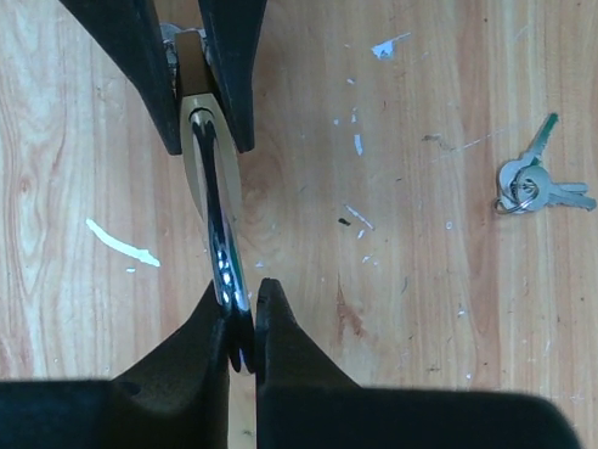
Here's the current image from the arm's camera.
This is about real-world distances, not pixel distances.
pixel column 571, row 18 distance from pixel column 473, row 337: 0.148 meters
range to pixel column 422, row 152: 0.229 meters
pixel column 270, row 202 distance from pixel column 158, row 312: 0.065 meters
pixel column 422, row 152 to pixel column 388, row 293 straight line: 0.063 meters
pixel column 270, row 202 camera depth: 0.218 meters
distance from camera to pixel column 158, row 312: 0.213 meters
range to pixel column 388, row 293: 0.230 meters
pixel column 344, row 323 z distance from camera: 0.228 meters
